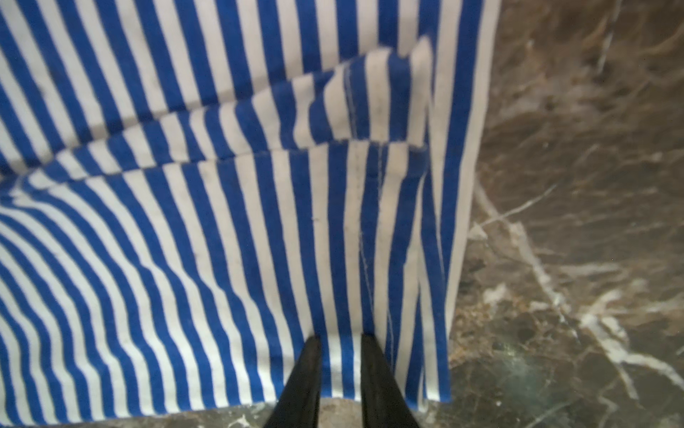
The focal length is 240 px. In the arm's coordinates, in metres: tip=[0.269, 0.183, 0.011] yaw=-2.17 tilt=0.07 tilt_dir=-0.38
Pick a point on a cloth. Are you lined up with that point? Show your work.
Cloth: at (238, 150)
Spot straight below the gripper: (342, 349)
Error right in the picture ≈ -0.030 m
Error up in the picture ≈ 0.073 m
Picture right, in the arm's axes = (cos(yaw), sin(yaw)) = (cos(-2.17), sin(-2.17)) = (-0.564, -0.826)
Picture up, in the arm's axes = (-sin(yaw), cos(yaw)) = (0.826, -0.564)
Move = error right × picture right + error up × picture up = -0.030 × (-0.564, -0.826) + 0.073 × (0.826, -0.564) = (0.077, -0.016) m
Goal = tip + move = (0.269, 0.183) + (0.077, -0.016) = (0.346, 0.167) m
Distance to move = √(0.077² + (-0.016)²) = 0.079 m
Lined up (within 0.02 m)? 0.079 ≥ 0.02, so no
